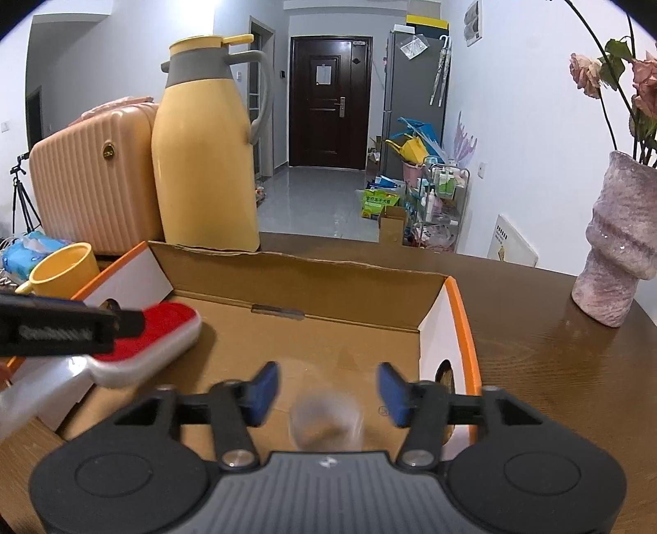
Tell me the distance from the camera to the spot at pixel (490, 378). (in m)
approx. 0.251 m
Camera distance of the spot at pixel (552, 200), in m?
approx. 0.788 m
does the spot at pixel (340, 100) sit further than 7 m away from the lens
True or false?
false
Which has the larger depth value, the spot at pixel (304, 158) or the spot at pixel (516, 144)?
the spot at pixel (304, 158)
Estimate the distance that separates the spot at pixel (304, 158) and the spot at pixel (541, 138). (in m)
approx. 3.967 m
